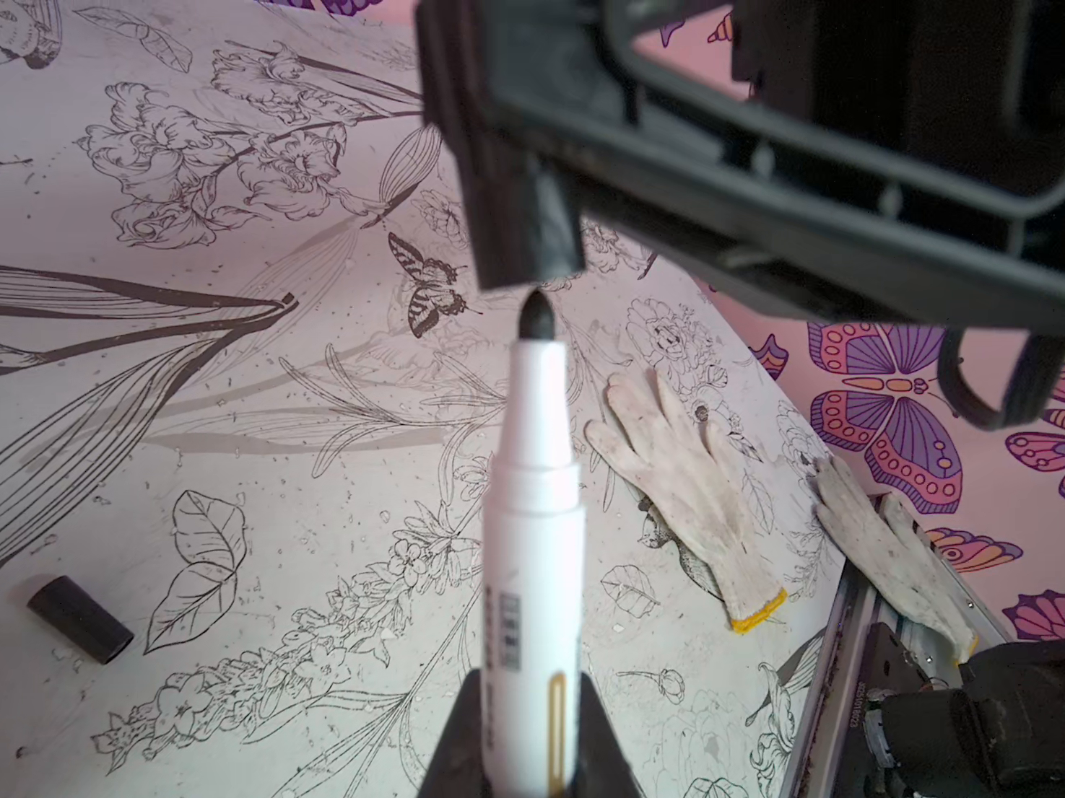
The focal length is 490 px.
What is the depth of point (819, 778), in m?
0.339
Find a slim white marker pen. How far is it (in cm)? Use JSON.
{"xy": [521, 777], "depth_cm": 6.1}
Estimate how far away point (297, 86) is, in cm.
40.0
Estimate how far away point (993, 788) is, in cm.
29.8
